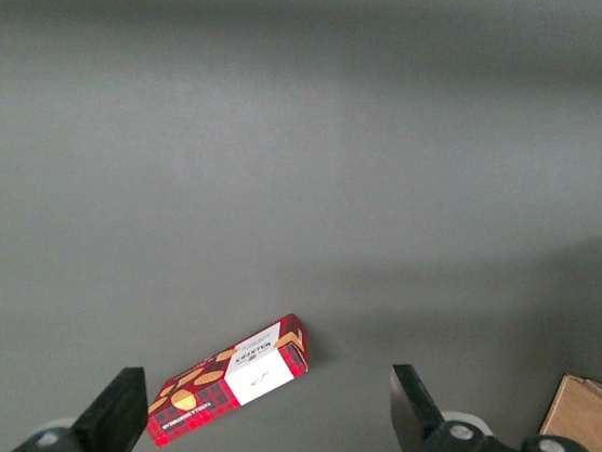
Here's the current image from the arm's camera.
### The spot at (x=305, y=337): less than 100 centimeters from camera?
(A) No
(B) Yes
(B)

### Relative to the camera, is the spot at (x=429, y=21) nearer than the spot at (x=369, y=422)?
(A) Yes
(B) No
(A)

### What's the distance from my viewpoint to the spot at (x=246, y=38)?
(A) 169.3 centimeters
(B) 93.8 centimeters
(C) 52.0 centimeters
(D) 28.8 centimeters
(C)

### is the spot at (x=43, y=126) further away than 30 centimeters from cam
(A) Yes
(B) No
(A)

